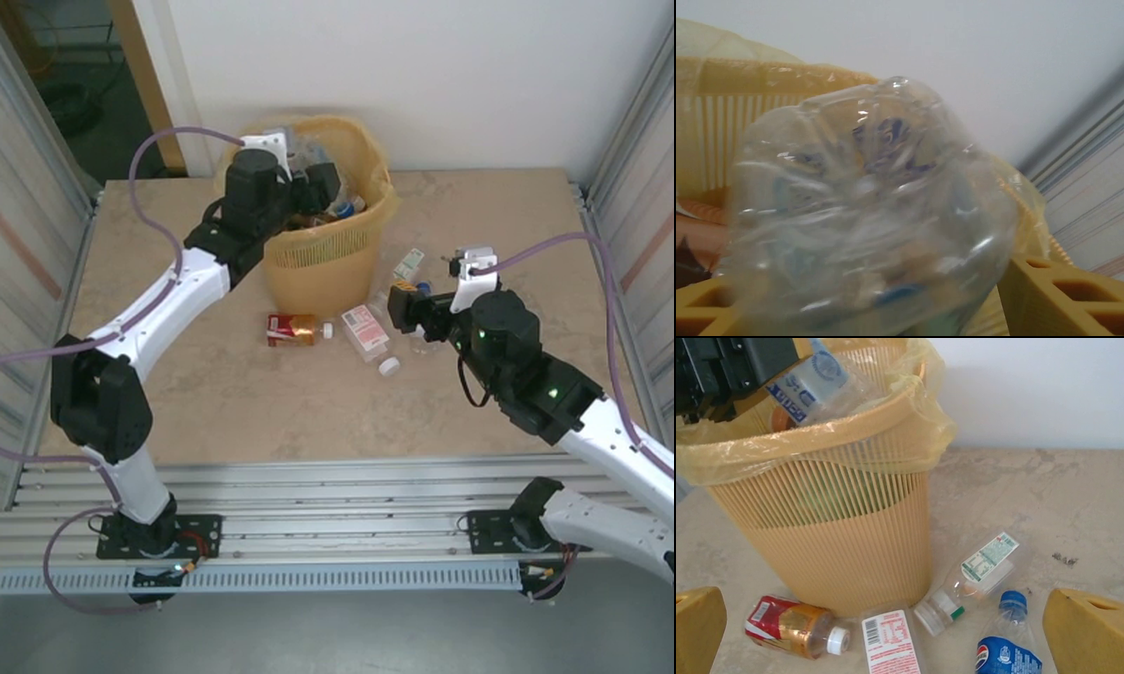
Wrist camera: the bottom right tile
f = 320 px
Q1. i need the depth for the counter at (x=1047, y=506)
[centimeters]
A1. 52.3 centimeters.

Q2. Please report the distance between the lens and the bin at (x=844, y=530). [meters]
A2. Estimated at 0.306 meters.

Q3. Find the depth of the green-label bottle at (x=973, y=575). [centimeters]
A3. Looks like 38.7 centimeters.

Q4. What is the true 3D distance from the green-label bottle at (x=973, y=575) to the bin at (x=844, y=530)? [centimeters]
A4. The distance is about 18.0 centimeters.

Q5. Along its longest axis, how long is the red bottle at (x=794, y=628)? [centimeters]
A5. That's around 13.0 centimeters.

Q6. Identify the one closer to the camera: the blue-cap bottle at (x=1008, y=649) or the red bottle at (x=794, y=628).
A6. That's the blue-cap bottle.

